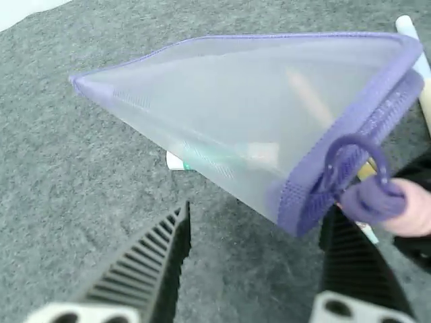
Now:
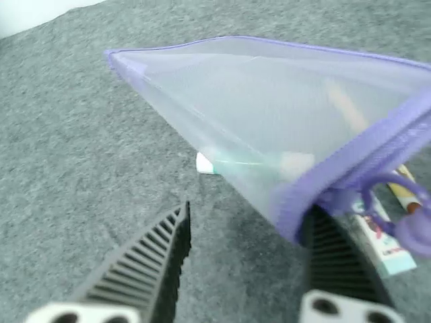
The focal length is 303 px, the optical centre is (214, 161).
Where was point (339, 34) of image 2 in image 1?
[296, 24]
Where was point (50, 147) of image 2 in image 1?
[20, 156]
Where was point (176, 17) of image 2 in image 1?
[138, 17]
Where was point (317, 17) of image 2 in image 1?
[275, 9]
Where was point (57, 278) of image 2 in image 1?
[37, 286]
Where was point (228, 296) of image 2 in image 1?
[206, 285]
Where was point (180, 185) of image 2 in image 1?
[153, 183]
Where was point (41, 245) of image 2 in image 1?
[18, 255]
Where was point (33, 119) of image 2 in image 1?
[0, 129]
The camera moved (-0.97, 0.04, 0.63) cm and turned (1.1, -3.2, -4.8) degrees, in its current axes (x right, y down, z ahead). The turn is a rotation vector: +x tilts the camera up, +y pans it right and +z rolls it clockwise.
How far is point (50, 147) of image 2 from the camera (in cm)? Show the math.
Match in image 1: (20, 156)
Lens distortion: small
Without the rotation = (20, 156) rotated by (-1.1, 3.2, 4.8) degrees = (44, 147)
Disparity in x = 44 − 50 = -6 px, too small to triangulate
Depth ≈ 28.8 cm
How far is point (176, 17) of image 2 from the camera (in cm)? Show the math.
Match in image 1: (138, 17)
Lens distortion: small
Without the rotation = (138, 17) rotated by (-1.1, 3.2, 4.8) degrees = (168, 21)
Disparity in x = 168 − 176 = -8 px, too small to triangulate
Depth ≈ 35.1 cm
